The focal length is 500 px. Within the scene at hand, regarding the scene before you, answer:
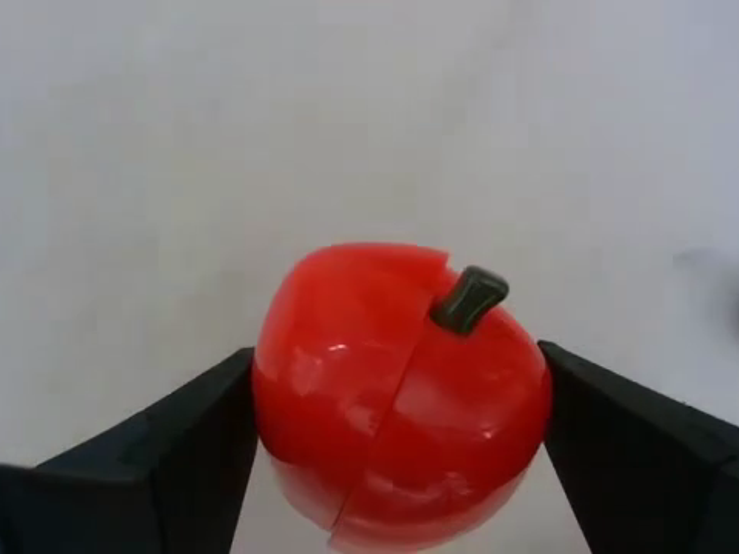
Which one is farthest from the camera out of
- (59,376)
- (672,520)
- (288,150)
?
(288,150)

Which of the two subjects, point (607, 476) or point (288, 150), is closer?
point (607, 476)

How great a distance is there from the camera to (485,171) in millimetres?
171

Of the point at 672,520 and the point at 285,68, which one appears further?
the point at 285,68

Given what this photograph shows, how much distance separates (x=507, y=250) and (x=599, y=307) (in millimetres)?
37

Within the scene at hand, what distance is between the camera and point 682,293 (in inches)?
7.00

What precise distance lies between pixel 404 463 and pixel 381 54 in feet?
0.460

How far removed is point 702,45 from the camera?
197mm

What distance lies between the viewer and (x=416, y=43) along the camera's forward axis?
0.174 m

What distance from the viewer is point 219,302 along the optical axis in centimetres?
14.8

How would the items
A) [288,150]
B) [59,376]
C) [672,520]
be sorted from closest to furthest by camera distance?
[672,520], [59,376], [288,150]

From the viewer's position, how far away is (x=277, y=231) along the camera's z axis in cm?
15.5

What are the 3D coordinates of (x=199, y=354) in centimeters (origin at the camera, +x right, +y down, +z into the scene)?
(-5.0, 2.3, 14.5)

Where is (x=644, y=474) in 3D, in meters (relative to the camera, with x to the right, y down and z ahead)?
(0.039, 0.028, 0.071)

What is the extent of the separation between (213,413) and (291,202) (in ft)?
0.307

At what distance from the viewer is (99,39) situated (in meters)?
0.155

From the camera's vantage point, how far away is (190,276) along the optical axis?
0.486 ft

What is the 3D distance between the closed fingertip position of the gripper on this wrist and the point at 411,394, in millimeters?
28

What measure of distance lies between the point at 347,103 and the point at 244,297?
7.3cm

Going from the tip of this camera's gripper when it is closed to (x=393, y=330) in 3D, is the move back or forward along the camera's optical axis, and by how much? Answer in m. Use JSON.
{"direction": "back", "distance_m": 0.023}

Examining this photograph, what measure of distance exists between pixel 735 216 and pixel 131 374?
0.214 m

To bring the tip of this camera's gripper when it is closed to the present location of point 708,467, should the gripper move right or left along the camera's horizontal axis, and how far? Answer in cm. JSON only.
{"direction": "right", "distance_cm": 3.5}

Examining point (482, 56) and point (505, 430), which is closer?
point (505, 430)

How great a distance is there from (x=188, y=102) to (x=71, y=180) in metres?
0.043

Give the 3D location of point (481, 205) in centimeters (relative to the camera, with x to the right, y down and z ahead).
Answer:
(3.7, -2.4, 16.9)

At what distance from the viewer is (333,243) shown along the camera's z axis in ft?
0.518

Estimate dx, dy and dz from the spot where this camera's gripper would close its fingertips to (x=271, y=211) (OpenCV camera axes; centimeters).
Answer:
(-3.6, -4.1, 4.6)
